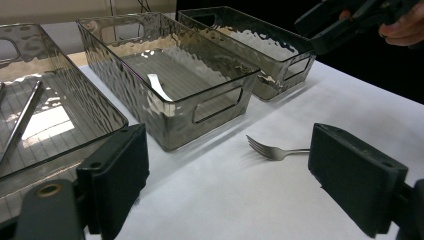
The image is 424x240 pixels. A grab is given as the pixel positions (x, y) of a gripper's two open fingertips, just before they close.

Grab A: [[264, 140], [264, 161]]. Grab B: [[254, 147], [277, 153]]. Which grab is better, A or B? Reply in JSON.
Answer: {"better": "A", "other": "too_narrow"}

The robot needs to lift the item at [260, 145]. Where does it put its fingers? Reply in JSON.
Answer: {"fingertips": [[261, 158], [264, 142]]}

